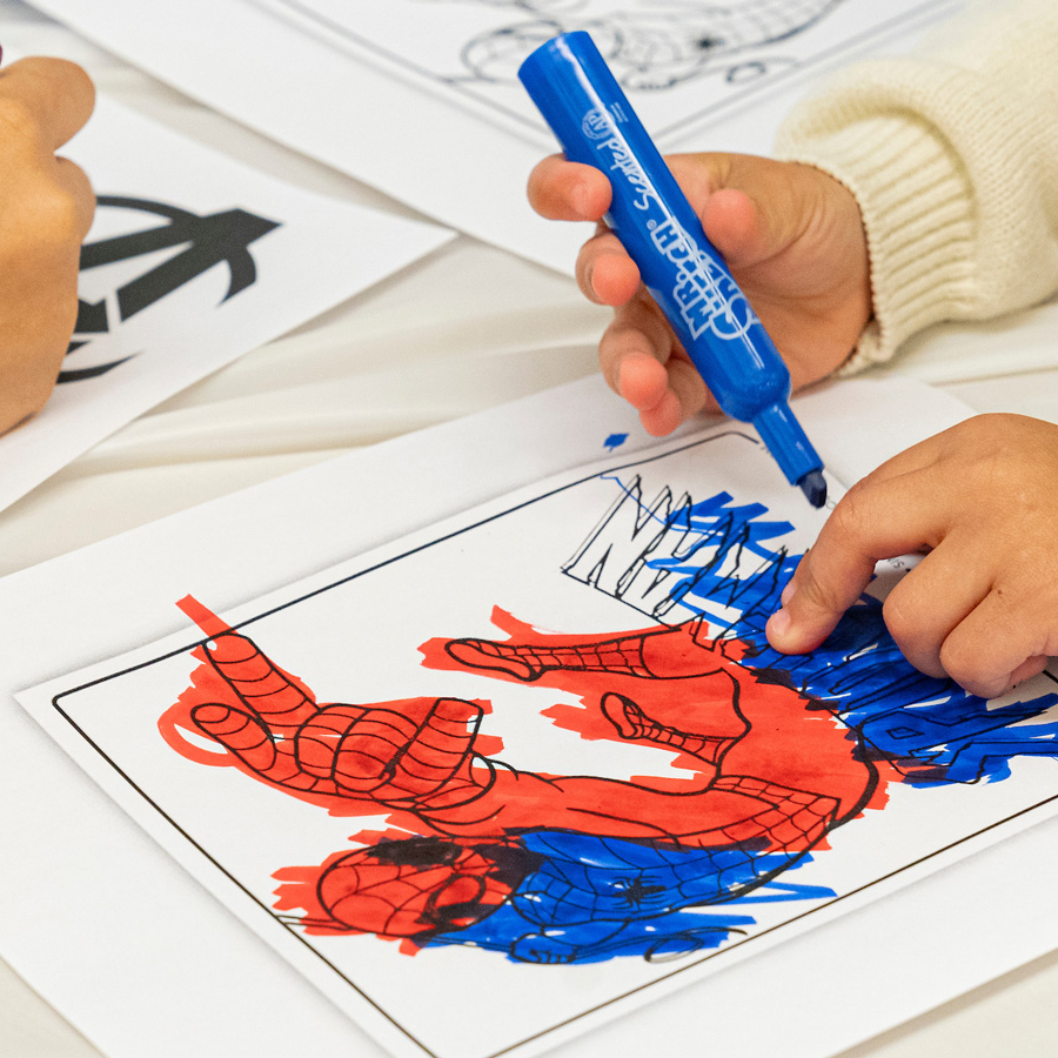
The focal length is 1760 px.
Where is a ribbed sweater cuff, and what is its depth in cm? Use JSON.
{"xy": [902, 221], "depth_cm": 44.4}
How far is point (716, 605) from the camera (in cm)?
36.8
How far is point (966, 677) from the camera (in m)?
0.339
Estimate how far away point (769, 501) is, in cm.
39.8
